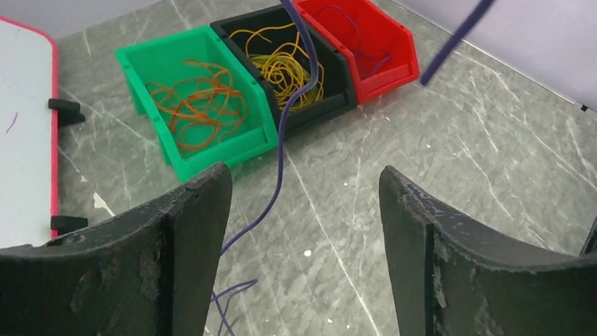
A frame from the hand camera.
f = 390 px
- Still short of the green plastic bin at pixel column 151, row 60 after the jaws advance 20 centimeters straight ahead? (Y/N)
- Y.
- Would lining up on the black bin at pixel column 338, row 103 mean heading right? (Y/N)
- Y.
- Which side of the fingers is the green plastic bin at pixel column 151, row 60 on, and how far over? Report lengths in cm.
- Left 20.3 centimeters.
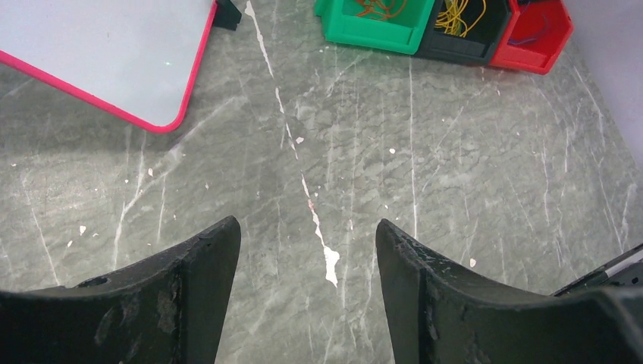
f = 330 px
- Still short of the green plastic bin at pixel column 391, row 34 after the jaws advance 10 centimeters straight ahead? (Y/N)
- Y.
- Would lining up on the whiteboard at pixel column 112, row 49 mean heading right? (Y/N)
- N.
- Which side of the fingers is the green plastic bin at pixel column 391, row 34 on, and how far over? Report lengths in cm.
- Right 8.6 centimeters.
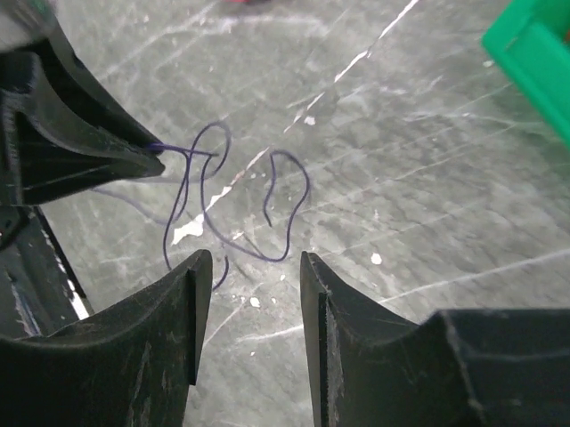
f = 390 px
- Still short of the green plastic bin at pixel column 558, row 70 after the jaws advance 20 centimeters straight ahead? (Y/N)
- N.
- Would lining up on the green plastic bin at pixel column 558, row 70 mean heading right? (Y/N)
- Y.
